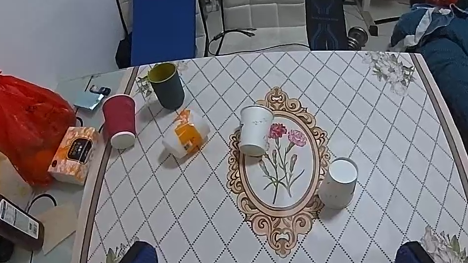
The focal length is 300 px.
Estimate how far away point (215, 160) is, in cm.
65.2
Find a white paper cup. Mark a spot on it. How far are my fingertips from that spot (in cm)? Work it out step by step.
Where the fingertips would meet: pixel (275, 233), depth ≈ 13.1 cm
White paper cup: pixel (254, 130), depth ≈ 63.0 cm
Forward = object depth - fingertip depth = 63.0 - 13.1 = 49.9 cm
Right of the fingertips ≈ -4.4 cm
Down from the fingertips ≈ -8.7 cm
Total distance = √(forward² + right² + down²) = √(49.9² + (-4.4)² + (-8.7)²) = 50.8 cm
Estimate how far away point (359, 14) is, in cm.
227.6
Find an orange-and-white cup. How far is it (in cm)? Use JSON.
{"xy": [187, 137], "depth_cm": 61.7}
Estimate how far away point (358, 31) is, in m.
1.977
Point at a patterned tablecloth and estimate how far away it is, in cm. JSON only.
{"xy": [372, 127], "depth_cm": 69.2}
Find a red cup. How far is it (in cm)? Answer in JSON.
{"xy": [119, 120], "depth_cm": 64.6}
